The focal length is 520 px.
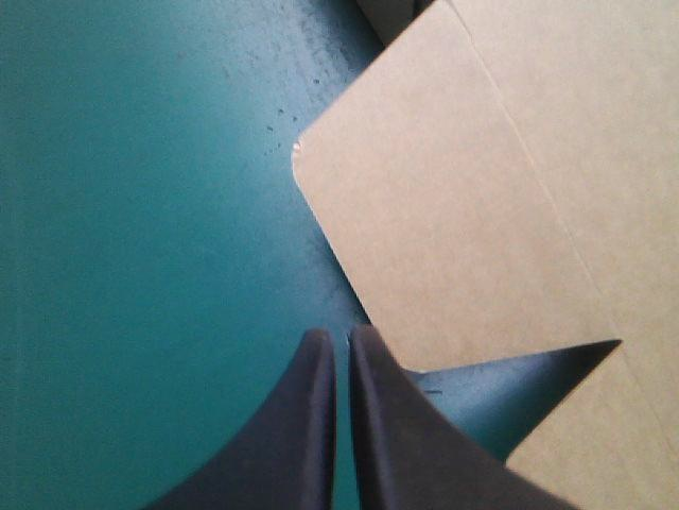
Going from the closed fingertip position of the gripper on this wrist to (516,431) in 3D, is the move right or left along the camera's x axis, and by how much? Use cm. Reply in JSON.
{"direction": "right", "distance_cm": 8.9}

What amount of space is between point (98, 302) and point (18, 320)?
0.04 m

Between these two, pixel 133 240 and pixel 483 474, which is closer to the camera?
pixel 483 474

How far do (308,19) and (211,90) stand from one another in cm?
7.4

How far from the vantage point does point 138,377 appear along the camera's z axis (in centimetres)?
28.3

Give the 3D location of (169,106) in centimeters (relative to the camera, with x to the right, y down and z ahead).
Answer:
(-10.0, -7.3, 31.7)

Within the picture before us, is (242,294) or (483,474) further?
(242,294)

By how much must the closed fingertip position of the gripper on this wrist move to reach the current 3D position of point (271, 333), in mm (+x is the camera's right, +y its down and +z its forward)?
(-36, 25, 164)

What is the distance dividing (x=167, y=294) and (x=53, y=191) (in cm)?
9.4

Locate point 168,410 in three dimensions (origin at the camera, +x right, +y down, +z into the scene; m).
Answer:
(-0.088, 0.096, 0.278)

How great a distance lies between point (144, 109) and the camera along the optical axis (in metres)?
0.32

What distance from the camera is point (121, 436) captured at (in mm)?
277

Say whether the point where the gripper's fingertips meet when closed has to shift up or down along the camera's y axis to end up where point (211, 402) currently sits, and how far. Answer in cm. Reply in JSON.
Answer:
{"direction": "down", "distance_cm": 6.0}

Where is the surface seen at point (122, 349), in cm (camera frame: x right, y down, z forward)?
(-11.5, 6.5, 28.7)

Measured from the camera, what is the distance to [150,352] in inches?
11.24

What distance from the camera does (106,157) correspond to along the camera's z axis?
0.31 m

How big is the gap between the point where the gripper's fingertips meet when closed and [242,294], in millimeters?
177

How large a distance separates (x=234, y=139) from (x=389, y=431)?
0.842 feet

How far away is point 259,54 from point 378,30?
7.4 centimetres

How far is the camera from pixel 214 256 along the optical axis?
295 millimetres

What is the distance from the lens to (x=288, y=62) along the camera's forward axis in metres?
0.32

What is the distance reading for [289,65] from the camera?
0.32 m

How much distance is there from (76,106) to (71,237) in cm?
8.1

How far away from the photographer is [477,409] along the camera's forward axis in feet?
0.88

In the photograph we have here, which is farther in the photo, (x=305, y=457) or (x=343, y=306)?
(x=343, y=306)
